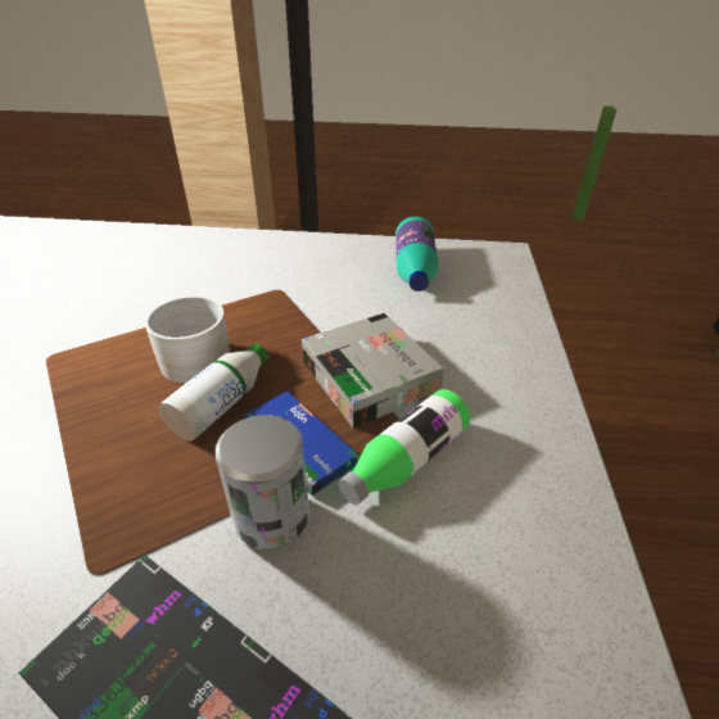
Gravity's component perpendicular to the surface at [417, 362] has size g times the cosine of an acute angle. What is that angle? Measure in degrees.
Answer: 0
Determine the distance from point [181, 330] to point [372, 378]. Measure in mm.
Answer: 286
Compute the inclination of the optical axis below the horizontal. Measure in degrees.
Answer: 40
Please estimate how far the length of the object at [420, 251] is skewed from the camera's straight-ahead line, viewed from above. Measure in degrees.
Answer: 2
